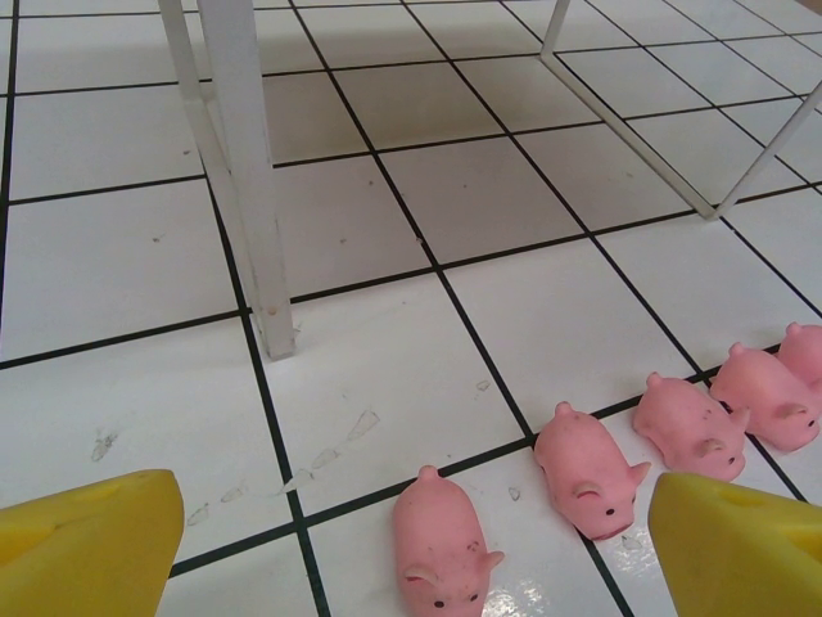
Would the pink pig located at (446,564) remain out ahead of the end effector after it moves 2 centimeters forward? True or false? True
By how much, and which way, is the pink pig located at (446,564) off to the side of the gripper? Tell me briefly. Roughly 1.0 centimeters right for the pink pig located at (446,564).
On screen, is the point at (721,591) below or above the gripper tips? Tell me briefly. The point at (721,591) appears below the gripper tips in the picture.
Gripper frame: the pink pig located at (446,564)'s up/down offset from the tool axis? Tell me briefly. That's 6.9 centimeters down, gripper frame.
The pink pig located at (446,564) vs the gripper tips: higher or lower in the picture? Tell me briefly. In the picture, the pink pig located at (446,564) appears lower than the gripper tips.
